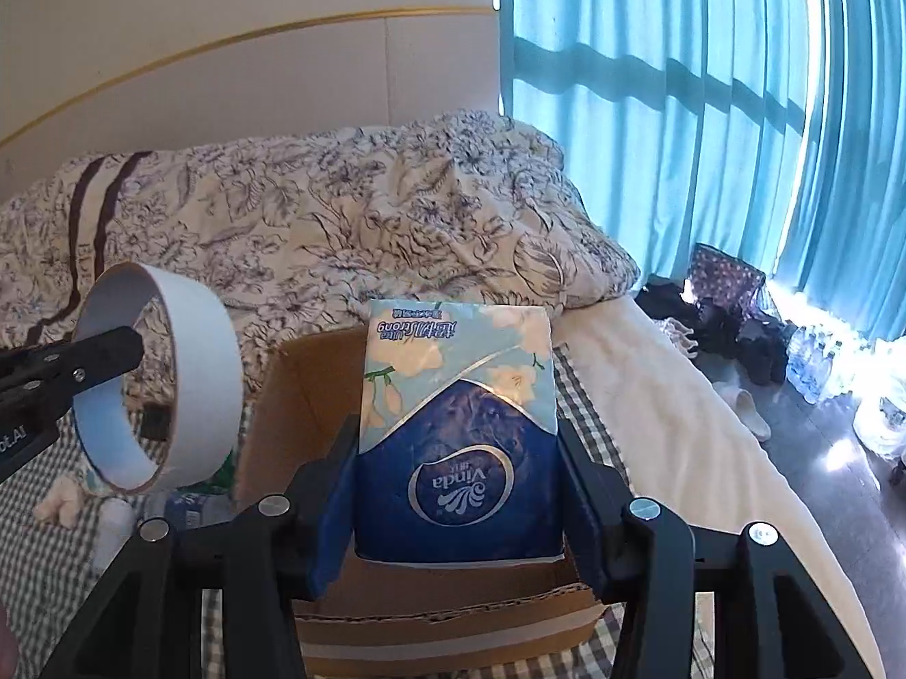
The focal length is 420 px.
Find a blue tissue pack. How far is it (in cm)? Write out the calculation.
Position in the image: (458, 461)
Edge pixels: (360, 433), (555, 433)
Size in the image = 555 - 360 = 195 px
True size ≈ 4.9 cm
Depth = focal length · true size / size in the image = 420 · 4.9 / 195 = 10.6 cm
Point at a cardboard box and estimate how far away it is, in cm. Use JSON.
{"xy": [382, 621], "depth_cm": 16.8}
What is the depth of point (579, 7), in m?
1.078
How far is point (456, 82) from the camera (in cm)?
110.9
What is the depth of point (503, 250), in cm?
56.6
